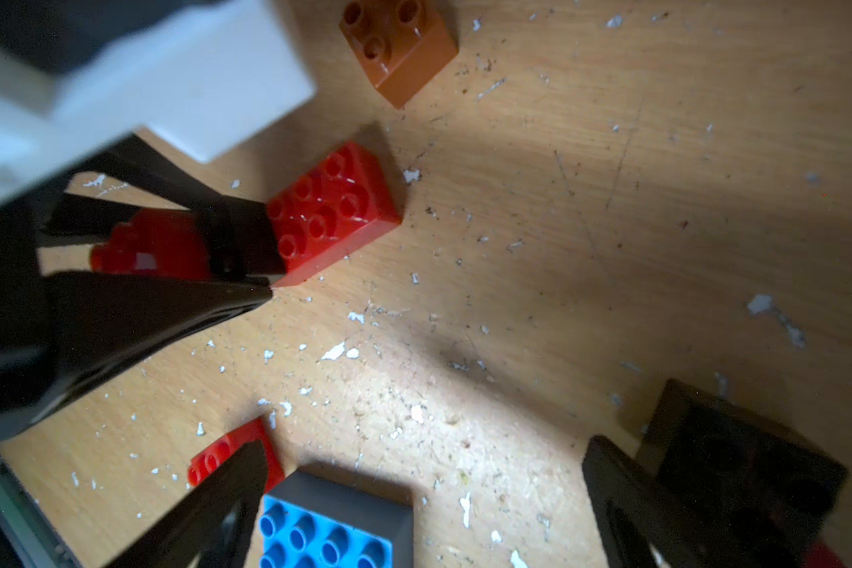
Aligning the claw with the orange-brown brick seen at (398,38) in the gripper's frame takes 1 cm left and 10 cm up.
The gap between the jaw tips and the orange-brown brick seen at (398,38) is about 13 cm.
